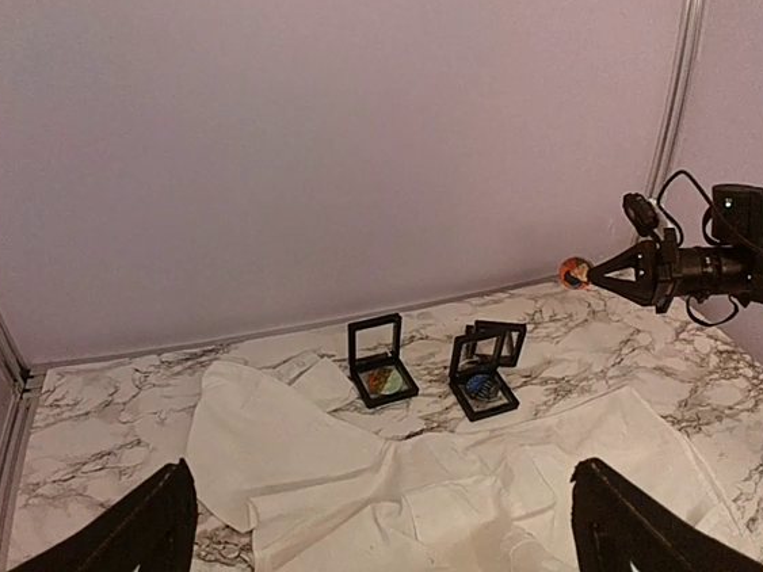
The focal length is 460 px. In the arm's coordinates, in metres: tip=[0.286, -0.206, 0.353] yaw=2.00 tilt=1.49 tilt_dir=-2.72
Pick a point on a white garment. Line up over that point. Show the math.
White garment: pixel (332, 496)
Going straight down, the gripper lands: below the picture
Offset right in the picture ≈ -0.028 m
Offset up in the picture ≈ 0.181 m
Picture right, in the arm's axes = (cos(yaw), sin(yaw)) = (cos(2.00), sin(2.00)) = (-0.416, 0.909)
Picture up, in the arm's axes = (-sin(yaw), cos(yaw)) = (-0.909, -0.416)
Move = offset right * picture right + offset up * picture up = -0.028 * (-0.416, 0.909) + 0.181 * (-0.909, -0.416) = (-0.153, -0.101) m
Goal = tip + move = (0.286, -0.206) + (-0.153, -0.101) = (0.133, -0.307) m
Length of the move = sqrt((-0.153)^2 + (-0.101)^2) = 0.183 m
Lined up to begin with (within 0.02 m)? 0.183 >= 0.02, so no
